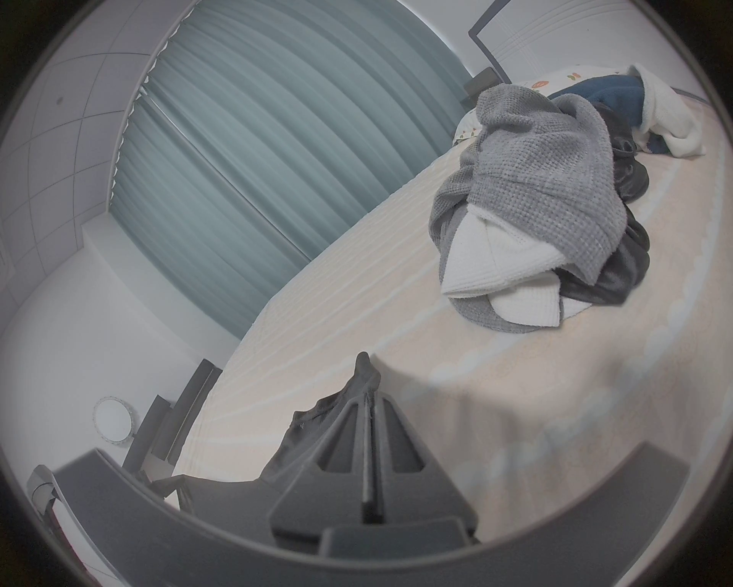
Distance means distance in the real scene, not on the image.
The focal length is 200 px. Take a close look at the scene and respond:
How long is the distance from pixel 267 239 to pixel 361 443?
5.764ft

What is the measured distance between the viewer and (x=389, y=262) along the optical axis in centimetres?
37.1

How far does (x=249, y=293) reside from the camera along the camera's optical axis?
1870 mm

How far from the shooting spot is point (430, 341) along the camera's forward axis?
0.600ft

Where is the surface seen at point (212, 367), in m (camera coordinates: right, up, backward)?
(-1.751, -0.844, -1.826)

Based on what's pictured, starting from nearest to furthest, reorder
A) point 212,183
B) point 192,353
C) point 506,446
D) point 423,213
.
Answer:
point 506,446 → point 423,213 → point 212,183 → point 192,353

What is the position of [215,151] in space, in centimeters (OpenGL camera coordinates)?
(-119.4, 112.4, -110.8)

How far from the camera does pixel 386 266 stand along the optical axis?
368mm

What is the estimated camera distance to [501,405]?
10.3cm

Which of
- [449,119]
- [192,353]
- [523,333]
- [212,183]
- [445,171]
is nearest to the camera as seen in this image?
[523,333]

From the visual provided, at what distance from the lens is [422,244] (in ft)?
1.066

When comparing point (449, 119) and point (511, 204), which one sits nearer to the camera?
point (511, 204)

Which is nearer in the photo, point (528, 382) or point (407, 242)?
point (528, 382)

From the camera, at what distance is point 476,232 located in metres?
0.133

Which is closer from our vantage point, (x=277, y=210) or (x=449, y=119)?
(x=449, y=119)

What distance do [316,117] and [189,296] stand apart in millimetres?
2387

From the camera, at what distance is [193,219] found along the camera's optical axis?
56.16 inches

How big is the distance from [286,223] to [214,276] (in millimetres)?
1103

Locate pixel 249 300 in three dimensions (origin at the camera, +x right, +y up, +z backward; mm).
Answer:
(-1246, -78, -1932)

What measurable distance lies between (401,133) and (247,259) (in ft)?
5.330

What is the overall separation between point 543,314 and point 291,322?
1.928 ft

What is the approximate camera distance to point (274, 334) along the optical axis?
0.633 meters

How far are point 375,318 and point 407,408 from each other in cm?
14.4
